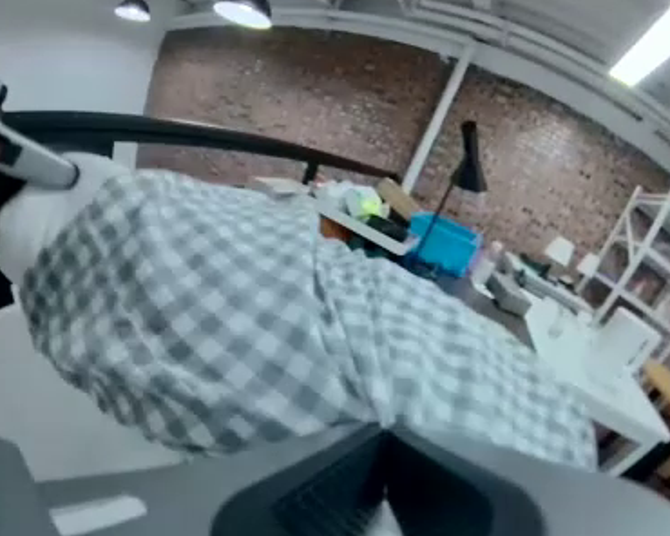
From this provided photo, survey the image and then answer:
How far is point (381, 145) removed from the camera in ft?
9.70

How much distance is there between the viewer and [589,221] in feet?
6.66

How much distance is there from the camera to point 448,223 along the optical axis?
1.34 meters

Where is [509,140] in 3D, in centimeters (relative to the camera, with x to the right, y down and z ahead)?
(169.4, -133.6, 229.2)

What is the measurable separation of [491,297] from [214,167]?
4547mm

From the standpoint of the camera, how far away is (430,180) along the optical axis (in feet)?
9.09

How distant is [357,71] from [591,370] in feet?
11.68

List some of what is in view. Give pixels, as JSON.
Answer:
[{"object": "checked pillowcase", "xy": [258, 332]}]

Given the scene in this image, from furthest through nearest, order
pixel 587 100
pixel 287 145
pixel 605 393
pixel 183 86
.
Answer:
pixel 183 86
pixel 587 100
pixel 287 145
pixel 605 393

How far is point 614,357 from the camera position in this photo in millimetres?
538

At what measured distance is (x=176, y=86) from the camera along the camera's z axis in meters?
4.48

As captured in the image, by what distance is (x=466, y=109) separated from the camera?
2437mm

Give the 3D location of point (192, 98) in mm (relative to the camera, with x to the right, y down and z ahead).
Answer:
(-2547, -2952, 4306)

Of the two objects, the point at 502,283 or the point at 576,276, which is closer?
the point at 502,283

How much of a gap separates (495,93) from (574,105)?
0.82 m

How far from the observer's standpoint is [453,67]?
240.2 centimetres

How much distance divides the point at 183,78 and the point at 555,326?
6279mm

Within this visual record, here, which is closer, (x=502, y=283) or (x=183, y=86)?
(x=502, y=283)
